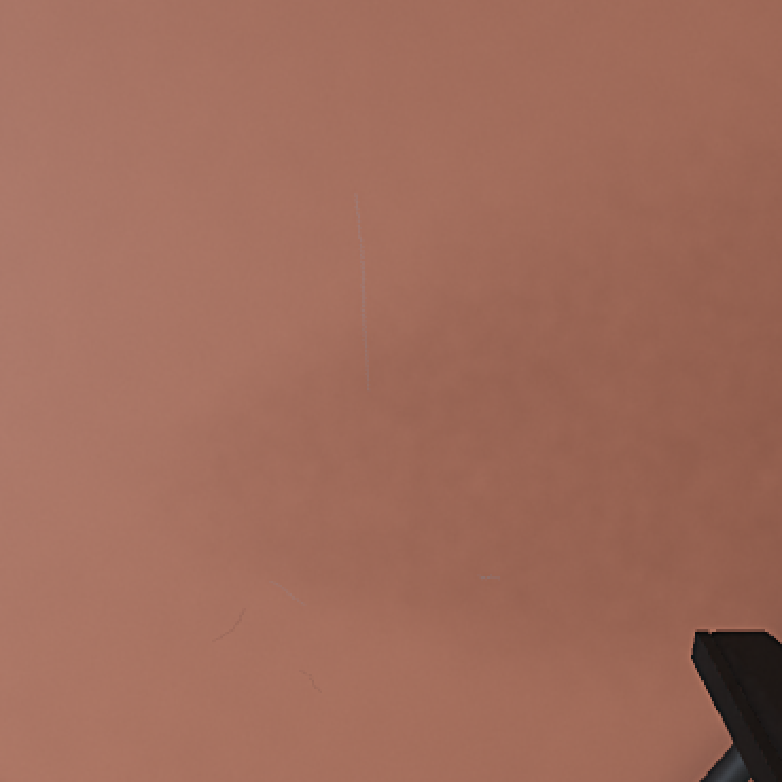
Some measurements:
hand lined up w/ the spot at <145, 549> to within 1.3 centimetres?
no
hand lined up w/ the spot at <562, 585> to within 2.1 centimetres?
no
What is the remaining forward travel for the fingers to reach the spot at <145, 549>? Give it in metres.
Around 0.033 metres forward.
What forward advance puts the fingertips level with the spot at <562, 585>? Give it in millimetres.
Estimated 33 millimetres.
